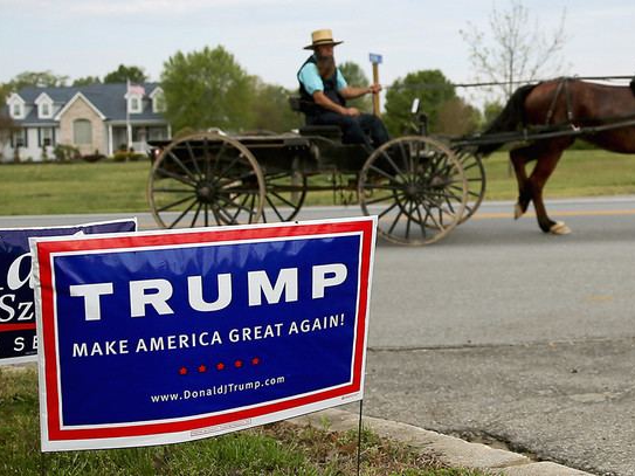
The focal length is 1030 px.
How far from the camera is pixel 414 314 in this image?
26.2 ft

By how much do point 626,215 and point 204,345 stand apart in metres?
11.5

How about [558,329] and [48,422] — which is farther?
[558,329]

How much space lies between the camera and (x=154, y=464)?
14.2ft

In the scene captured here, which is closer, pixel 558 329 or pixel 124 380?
pixel 124 380

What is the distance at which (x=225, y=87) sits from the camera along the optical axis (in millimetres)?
74290

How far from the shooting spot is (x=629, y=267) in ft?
32.0

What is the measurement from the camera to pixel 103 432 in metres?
3.57

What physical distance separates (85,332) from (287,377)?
30.5 inches

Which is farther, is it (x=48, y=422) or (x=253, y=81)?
(x=253, y=81)

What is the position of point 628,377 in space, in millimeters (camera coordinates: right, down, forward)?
(1798, 805, 5919)

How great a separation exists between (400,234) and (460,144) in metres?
1.33

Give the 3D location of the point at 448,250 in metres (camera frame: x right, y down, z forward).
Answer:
(1.42, 0.14, 11.17)

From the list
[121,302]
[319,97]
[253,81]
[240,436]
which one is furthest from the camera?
[253,81]

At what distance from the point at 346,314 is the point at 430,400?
1.84 meters

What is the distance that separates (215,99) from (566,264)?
6431 centimetres

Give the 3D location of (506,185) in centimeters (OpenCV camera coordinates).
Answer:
(448, -125, 2430)

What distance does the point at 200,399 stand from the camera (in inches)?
143

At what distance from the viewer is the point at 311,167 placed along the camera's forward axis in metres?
11.6

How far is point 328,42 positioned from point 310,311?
752cm

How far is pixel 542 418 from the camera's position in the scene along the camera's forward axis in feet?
17.0

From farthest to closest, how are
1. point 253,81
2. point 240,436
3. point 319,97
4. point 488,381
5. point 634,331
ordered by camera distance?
point 253,81, point 319,97, point 634,331, point 488,381, point 240,436

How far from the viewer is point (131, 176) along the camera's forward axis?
34.9 meters
